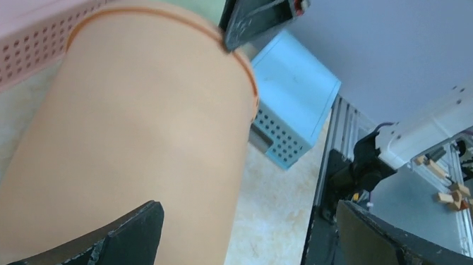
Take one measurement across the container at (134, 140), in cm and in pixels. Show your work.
Real size ~ 19.3 cm
Edge pixels: (32, 120), (243, 166)
Size in the image = sqrt((243 - 32)**2 + (166 - 120)**2) = 216 px
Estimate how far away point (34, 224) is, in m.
0.218
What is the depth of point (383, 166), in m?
0.550
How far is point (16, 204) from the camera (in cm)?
22.2
